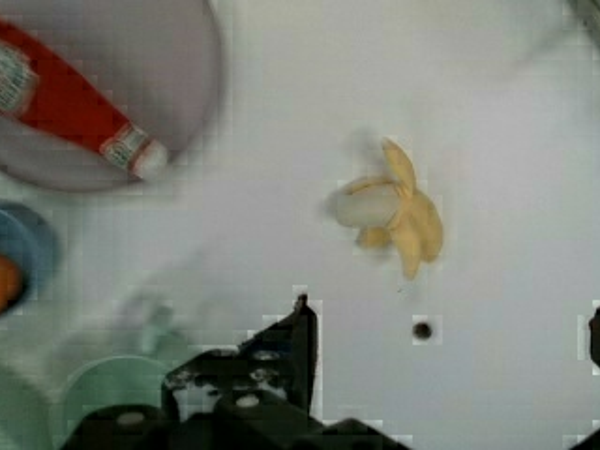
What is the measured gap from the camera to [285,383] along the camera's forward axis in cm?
11.2

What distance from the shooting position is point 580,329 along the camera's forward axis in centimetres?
50.9

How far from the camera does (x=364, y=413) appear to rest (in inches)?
20.36

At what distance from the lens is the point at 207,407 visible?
10.5cm

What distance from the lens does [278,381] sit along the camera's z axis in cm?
11.2

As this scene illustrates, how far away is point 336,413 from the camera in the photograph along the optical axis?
519 millimetres

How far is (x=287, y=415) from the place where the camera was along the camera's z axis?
0.10m
